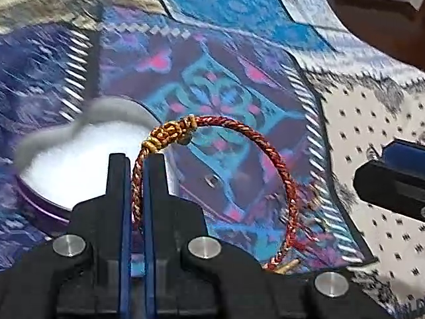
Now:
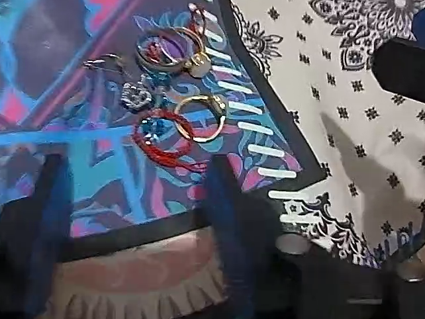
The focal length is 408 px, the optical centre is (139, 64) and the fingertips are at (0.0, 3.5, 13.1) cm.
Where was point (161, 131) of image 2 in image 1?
[298, 234]
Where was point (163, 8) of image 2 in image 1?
[299, 173]
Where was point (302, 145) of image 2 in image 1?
[365, 248]
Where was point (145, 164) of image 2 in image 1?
[290, 248]
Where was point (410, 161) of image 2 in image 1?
out of view
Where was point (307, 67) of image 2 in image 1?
[371, 210]
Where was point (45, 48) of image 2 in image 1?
[246, 188]
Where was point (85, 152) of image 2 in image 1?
[264, 239]
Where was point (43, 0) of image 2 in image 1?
[243, 163]
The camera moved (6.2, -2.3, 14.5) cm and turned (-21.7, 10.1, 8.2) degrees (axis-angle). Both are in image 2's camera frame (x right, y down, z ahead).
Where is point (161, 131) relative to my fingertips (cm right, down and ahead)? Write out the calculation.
Same point in image 1: (298, 234)
Lens distortion: too large to triangulate
Depth ≈ 14.3 cm
Right of the camera = (x - centre x) * depth / focal length = (161 - 139) * 14.3 / 408 = 0.8 cm
Down from the camera = (y - centre y) * depth / focal length = (131 - 64) * 14.3 / 408 = 2.3 cm
From the fingertips = (right, down, depth) - fingertips = (0.8, 2.3, 14.3) - (0.0, 3.5, 13.1) = (0.8, -1.2, 1.2) cm
Is that point where the fingertips would close? maybe
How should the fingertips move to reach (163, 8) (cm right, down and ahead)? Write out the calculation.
Same point in image 1: (299, 173)
Lens distortion: too large to triangulate
Depth ≈ 17.1 cm
Right of the camera = (x - centre x) * depth / focal length = (163 - 139) * 17.1 / 408 = 1.0 cm
Down from the camera = (y - centre y) * depth / focal length = (8 - 64) * 17.1 / 408 = -2.3 cm
From the fingertips = (right, down, depth) - fingertips = (1.0, -2.3, 17.1) - (0.0, 3.5, 13.1) = (1.0, -5.8, 4.0) cm
Is that point where the fingertips would close? no
